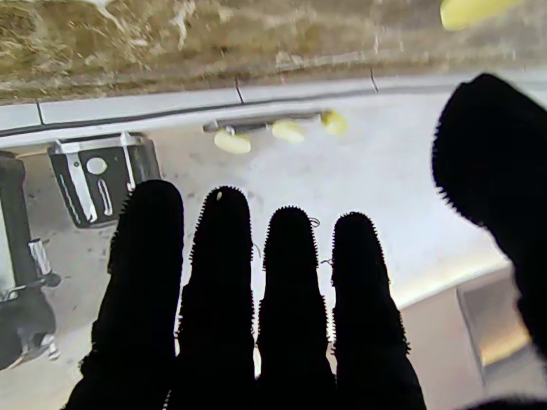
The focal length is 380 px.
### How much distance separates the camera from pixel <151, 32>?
Maybe 35.4 cm.

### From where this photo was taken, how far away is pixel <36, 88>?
That's 39.6 cm.

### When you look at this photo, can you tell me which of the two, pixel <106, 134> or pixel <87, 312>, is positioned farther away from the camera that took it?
Pixel <106, 134> is the farther one.

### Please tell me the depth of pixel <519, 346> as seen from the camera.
Somewhere near 56.1 cm.

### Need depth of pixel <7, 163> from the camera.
Pixel <7, 163> sits about 41.6 cm away.

